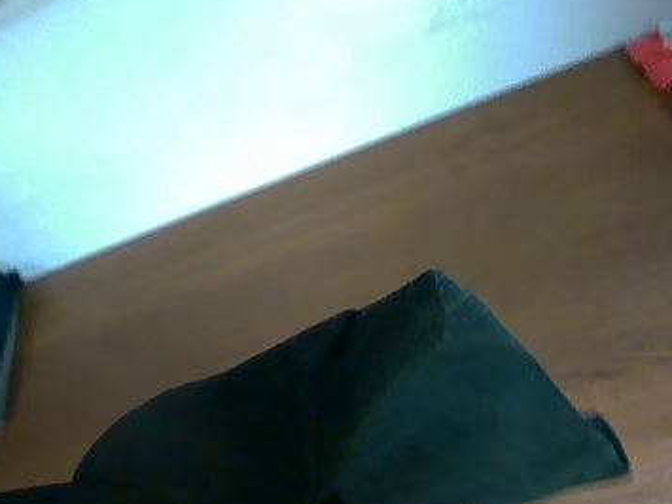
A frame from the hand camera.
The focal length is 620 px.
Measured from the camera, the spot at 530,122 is 80.4 centimetres away.
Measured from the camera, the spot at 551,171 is 74.7 centimetres away.
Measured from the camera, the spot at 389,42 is 76.6 centimetres away.
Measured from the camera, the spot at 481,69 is 81.9 centimetres away.
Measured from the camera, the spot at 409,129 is 86.7 centimetres away.
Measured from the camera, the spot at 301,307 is 74.8 centimetres away.
